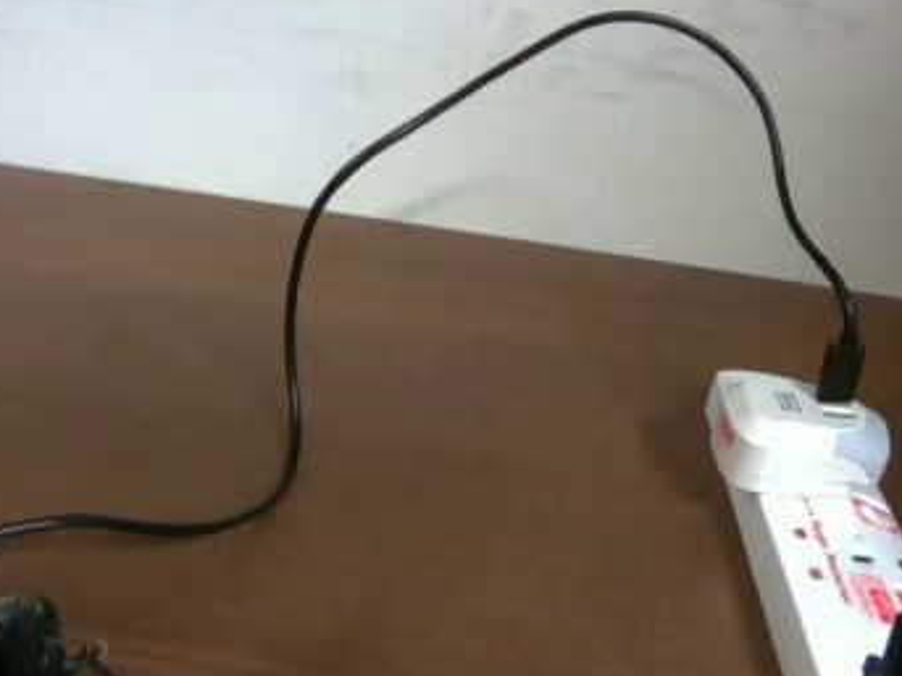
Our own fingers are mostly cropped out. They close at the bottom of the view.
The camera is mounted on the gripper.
> Is the white adapter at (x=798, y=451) still farther away than 49 centimetres along the line the tool tip is pointing? Reply YES or NO.
NO
> Could you work out how far sideways the hand must move to line up with the white adapter? Don't use digits.
right by thirteen centimetres
